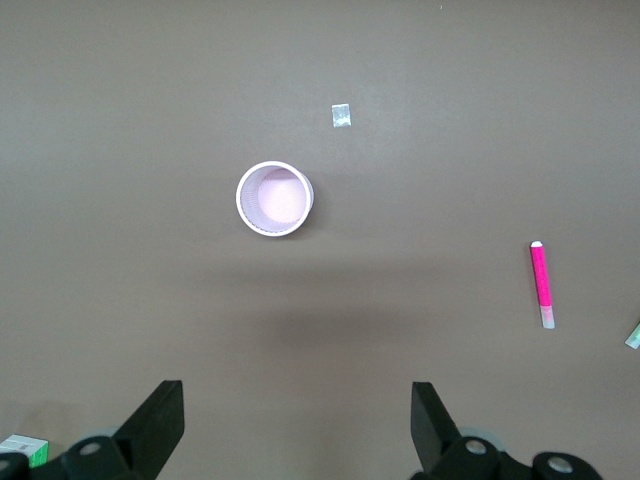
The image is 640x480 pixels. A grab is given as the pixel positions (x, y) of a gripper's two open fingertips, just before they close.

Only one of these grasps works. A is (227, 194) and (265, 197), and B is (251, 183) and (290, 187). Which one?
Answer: A

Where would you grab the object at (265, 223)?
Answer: [[224, 202], [270, 211]]

